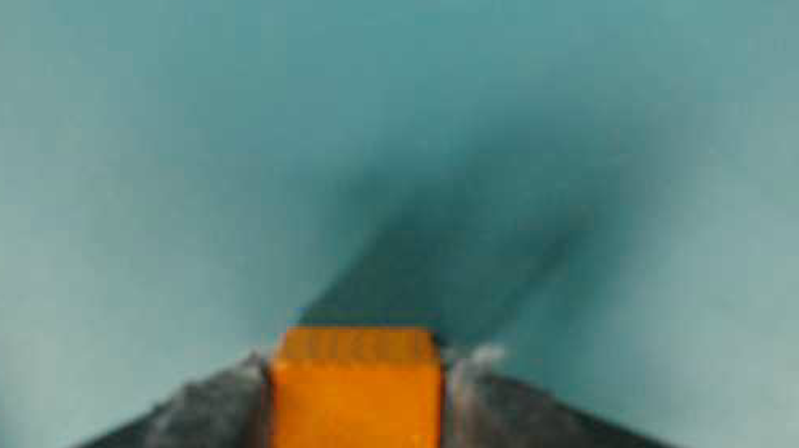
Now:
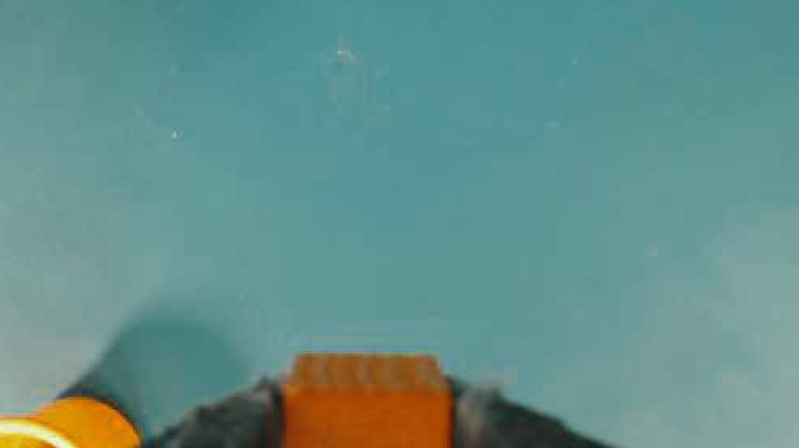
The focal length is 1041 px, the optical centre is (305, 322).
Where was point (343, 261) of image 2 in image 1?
hidden
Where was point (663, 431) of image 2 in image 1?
out of view
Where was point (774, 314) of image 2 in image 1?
out of view
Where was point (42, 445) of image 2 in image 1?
out of view
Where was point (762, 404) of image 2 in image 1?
out of view
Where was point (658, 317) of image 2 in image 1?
out of view
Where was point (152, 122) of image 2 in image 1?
out of view
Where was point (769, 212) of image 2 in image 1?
out of view
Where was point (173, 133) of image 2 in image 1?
out of view
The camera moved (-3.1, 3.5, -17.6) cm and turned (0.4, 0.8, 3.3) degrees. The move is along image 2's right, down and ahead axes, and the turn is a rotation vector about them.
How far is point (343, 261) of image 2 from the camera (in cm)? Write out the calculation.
Same point in image 1: hidden, so can't triangulate
Depth by eye ~ 30.6 cm
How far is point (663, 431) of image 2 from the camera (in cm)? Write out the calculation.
Same point in image 1: out of view, so can't triangulate
Depth by eye ~ 30.4 cm
